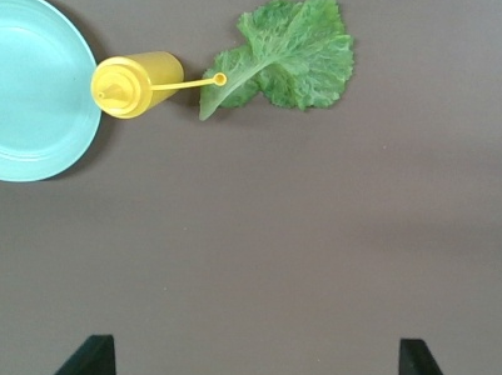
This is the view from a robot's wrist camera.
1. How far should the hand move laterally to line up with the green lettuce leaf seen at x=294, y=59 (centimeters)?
right by 1.5 cm
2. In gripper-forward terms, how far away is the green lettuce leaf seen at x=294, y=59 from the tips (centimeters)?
33.9 cm
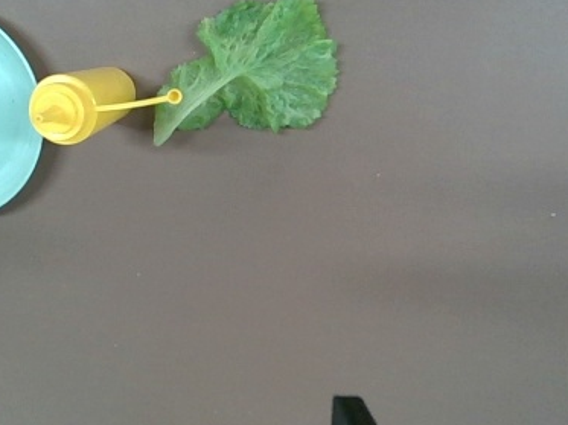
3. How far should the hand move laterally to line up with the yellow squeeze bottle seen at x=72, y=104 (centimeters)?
left by 7.3 cm
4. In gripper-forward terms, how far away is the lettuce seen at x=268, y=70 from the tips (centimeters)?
34.6 cm
